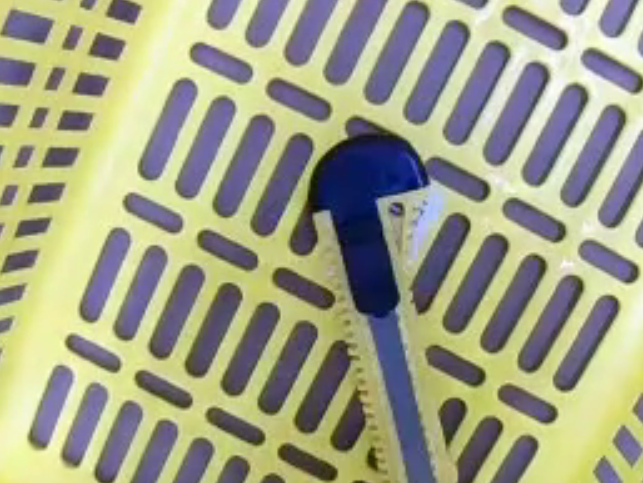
Along the viewing direction, how far away is the surface at (606, 201), in inches? Reply in plain English. As far as I can tell, the surface at (606, 201) is 11.1 inches from the camera.
How far from the camera would you say the knife located at (386, 356) is, in inches? Reply in plain English. The camera sees the knife located at (386, 356) at a depth of 11.1 inches.
Distance of the surface at (143, 424) from the lens, in inches? Reply in plain English. From where the picture was taken, the surface at (143, 424) is about 12.0 inches away.
Between the knife located at (386, 356) and the surface at (246, 324), what's the distance, in inches? Reply in plain English. A string stretched from the knife located at (386, 356) to the surface at (246, 324) would measure 1.9 inches.
How far into the scene is the surface at (93, 178), counting from the camera, in inches? Reply in plain English. The distance between the lens and the surface at (93, 178) is 11.5 inches.
Please estimate how far the surface at (606, 201) lies from the surface at (143, 424). (in inches) Reply in plain English. The actual distance between the surface at (606, 201) and the surface at (143, 424) is close to 6.8 inches.
I want to know how far the surface at (356, 11) is from the camera. (in inches) Reply in plain English. The scene depth at the surface at (356, 11) is 11.1 inches.
Report the depth value at the surface at (471, 141). (in inches) Reply in plain English. From the viewpoint of this photo, the surface at (471, 141) is 11.0 inches away.
